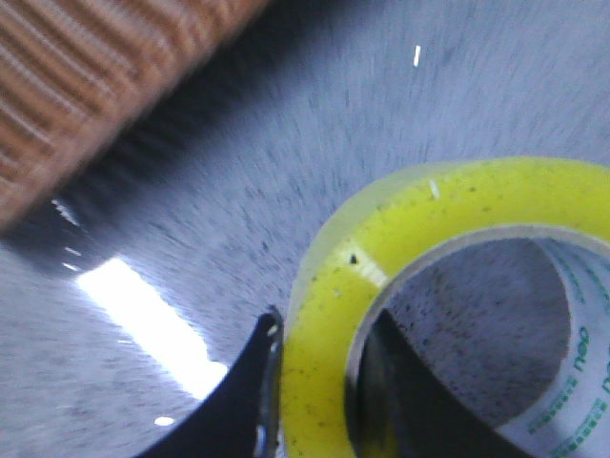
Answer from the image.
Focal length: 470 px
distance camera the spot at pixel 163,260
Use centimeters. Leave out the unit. 24.0
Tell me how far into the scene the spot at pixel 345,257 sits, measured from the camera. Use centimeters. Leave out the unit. 9.1
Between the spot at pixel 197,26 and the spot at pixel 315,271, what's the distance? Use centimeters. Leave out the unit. 14.8
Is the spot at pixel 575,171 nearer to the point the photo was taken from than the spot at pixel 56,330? Yes
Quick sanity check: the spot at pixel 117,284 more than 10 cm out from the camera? Yes
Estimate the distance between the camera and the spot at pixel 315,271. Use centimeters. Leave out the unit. 9.4
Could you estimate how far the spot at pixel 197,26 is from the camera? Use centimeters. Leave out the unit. 19.9
